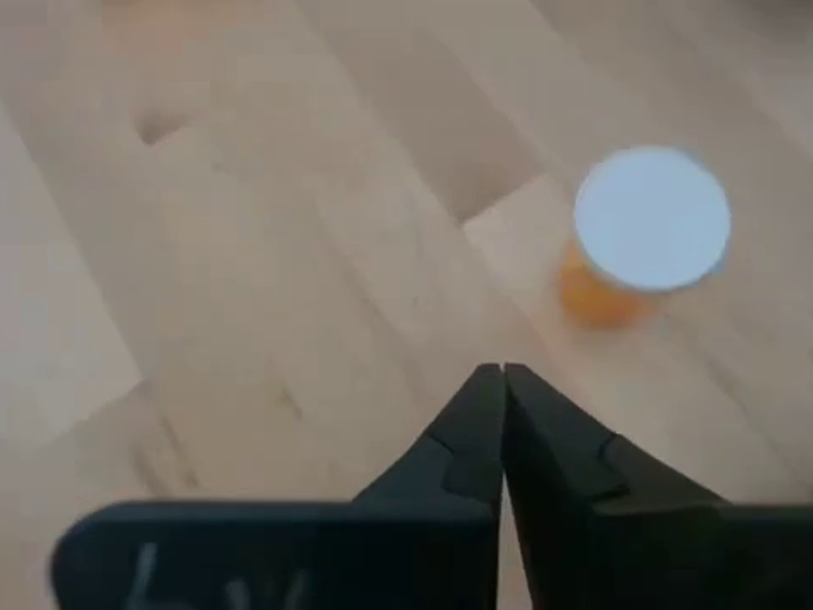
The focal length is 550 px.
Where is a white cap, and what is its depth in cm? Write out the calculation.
Position in the image: (651, 202)
Edge pixels: (575, 220), (730, 220)
Apparent size = 730 - 575 = 155 px
Physical size ≈ 4.5 cm
Distance = focal length · physical size / apparent size = 550 · 4.5 / 155 = 16.0 cm
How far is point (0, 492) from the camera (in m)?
0.217
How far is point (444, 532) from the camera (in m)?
0.034
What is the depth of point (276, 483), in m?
0.209
